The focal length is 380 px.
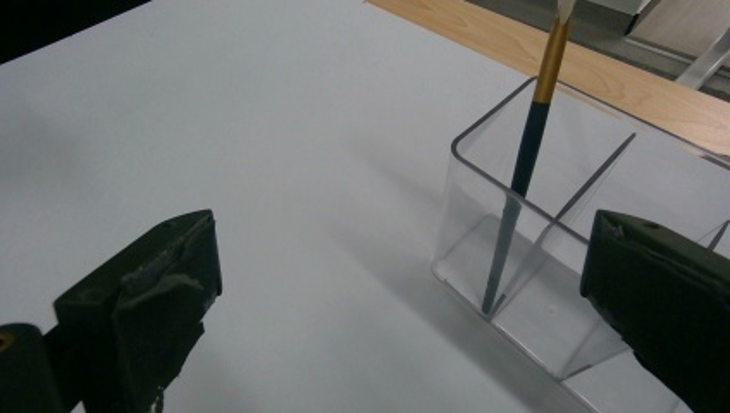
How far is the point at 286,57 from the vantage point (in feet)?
1.136

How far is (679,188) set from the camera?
141 mm

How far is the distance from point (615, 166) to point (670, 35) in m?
1.688

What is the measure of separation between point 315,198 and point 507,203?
5.95 inches

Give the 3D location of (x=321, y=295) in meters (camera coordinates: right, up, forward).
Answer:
(-0.025, -0.051, 0.214)

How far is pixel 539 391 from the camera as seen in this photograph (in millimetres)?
179

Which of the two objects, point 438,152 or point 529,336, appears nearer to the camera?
point 529,336

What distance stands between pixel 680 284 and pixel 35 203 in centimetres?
35.6

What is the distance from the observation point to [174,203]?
0.259 meters

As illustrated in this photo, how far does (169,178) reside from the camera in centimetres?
27.3

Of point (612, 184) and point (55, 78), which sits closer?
point (612, 184)

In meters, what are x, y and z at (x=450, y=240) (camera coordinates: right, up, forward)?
(0.040, -0.016, 0.175)

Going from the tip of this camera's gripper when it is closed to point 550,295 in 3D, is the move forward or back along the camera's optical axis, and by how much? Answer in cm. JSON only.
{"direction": "forward", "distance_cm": 3.2}

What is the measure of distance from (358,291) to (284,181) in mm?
98

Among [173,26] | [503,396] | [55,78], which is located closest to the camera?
[503,396]

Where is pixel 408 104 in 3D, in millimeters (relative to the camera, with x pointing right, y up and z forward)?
(36, 82, 299)

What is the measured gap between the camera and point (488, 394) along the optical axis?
180 millimetres

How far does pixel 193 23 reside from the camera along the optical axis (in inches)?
15.41

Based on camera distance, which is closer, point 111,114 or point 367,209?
point 367,209

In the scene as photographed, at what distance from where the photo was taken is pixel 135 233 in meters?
0.248

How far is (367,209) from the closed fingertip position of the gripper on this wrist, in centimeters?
13.3

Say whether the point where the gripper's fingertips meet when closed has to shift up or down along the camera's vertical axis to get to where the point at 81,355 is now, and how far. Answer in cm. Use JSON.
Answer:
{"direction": "down", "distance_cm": 1.7}

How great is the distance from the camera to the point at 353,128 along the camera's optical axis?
0.289 meters

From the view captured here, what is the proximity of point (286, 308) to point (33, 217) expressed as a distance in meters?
0.201

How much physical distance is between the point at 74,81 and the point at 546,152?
0.407 meters

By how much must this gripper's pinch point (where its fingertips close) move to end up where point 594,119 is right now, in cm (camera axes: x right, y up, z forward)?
(8.3, 4.1, 3.6)

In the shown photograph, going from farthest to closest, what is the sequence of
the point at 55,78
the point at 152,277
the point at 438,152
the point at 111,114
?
the point at 55,78
the point at 111,114
the point at 438,152
the point at 152,277
